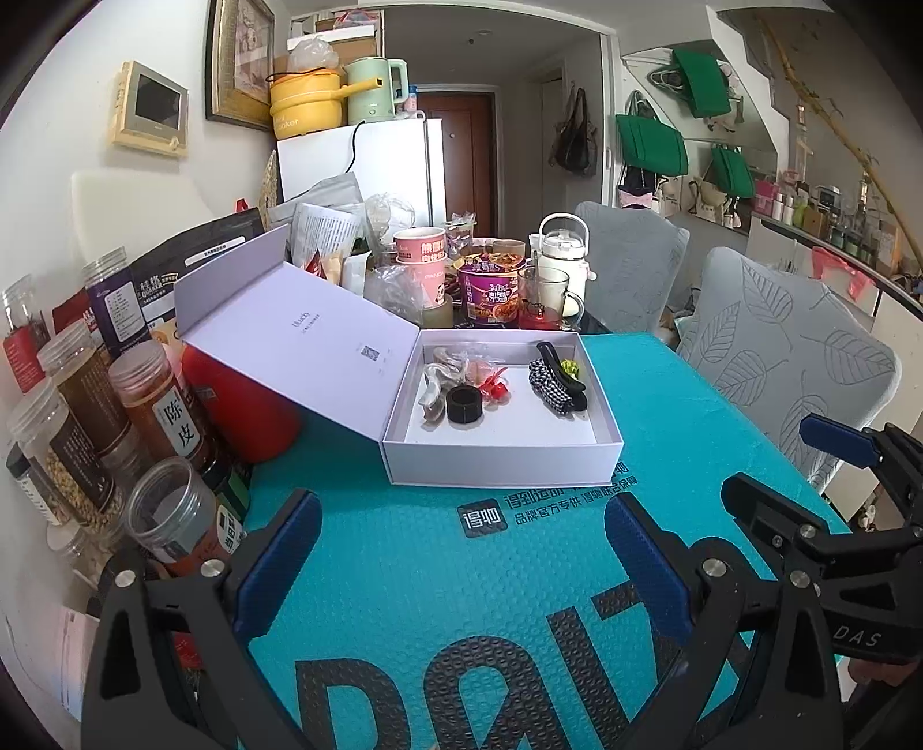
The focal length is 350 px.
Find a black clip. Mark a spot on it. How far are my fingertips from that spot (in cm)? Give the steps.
Where the fingertips would meet: at (458, 482), depth ≈ 13.1 cm
Black clip: at (554, 383), depth ≈ 42.2 cm
Forward = object depth - fingertip depth = 42.2 - 13.1 = 29.1 cm
Right of the fingertips ≈ 11.6 cm
Down from the fingertips ≈ -4.2 cm
Straight-line distance = √(forward² + right² + down²) = √(29.1² + 11.6² + (-4.2)²) = 31.6 cm
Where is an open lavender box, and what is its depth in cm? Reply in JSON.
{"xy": [502, 462], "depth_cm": 31.2}
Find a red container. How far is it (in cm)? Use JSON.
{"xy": [241, 405], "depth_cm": 32.0}
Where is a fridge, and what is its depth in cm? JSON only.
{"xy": [368, 168], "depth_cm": 88.5}
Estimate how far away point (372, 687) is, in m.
0.18
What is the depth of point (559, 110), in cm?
206.4
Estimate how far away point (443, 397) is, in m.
0.41
